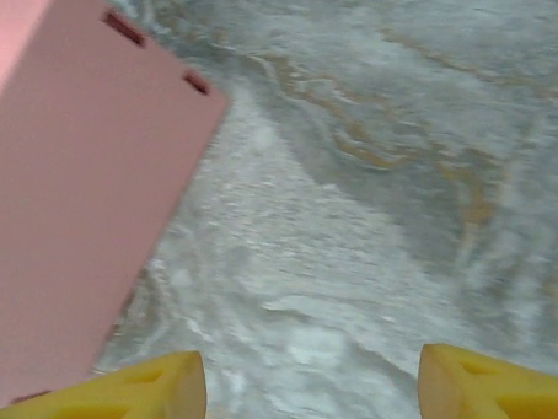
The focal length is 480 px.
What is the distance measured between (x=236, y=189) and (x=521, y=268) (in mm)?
121

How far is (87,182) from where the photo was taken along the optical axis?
0.17m

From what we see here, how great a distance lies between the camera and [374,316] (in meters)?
0.19

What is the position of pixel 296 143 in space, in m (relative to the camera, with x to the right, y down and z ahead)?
(0.008, -0.029, 0.211)

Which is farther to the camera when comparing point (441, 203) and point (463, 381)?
point (441, 203)

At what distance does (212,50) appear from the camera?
23.6 centimetres

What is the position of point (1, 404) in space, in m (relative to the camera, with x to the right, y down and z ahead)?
(-0.104, 0.073, 0.188)

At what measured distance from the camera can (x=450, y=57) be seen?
0.19 meters

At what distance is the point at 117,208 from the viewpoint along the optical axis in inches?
7.68

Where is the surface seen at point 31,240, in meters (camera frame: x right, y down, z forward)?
(-0.083, 0.010, 0.166)

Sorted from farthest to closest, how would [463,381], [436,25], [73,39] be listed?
[436,25] → [73,39] → [463,381]

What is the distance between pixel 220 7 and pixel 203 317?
0.494ft

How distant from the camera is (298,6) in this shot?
22.2 cm

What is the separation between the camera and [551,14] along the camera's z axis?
0.589 ft

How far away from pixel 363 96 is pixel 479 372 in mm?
146

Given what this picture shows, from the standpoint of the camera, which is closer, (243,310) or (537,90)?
(537,90)

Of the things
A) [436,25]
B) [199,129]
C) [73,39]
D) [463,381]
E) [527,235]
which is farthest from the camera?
[199,129]

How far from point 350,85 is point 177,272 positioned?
0.11 m

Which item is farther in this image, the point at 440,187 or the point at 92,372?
the point at 92,372

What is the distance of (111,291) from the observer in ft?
0.71

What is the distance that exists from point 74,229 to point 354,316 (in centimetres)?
11.1

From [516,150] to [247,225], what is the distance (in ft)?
0.37

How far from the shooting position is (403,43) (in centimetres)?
20.0
